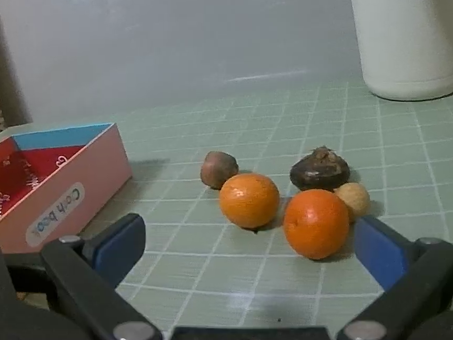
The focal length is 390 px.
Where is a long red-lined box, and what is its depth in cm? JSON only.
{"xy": [71, 162], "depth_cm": 29.3}
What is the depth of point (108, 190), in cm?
33.7
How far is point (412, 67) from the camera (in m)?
0.380
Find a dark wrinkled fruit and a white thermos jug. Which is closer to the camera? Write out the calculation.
Dark wrinkled fruit: at (323, 169), depth ≈ 27.1 cm
White thermos jug: at (390, 43), depth ≈ 38.4 cm
Depths: 27.1 < 38.4
Closer to the camera: dark wrinkled fruit
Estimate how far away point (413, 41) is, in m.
0.369
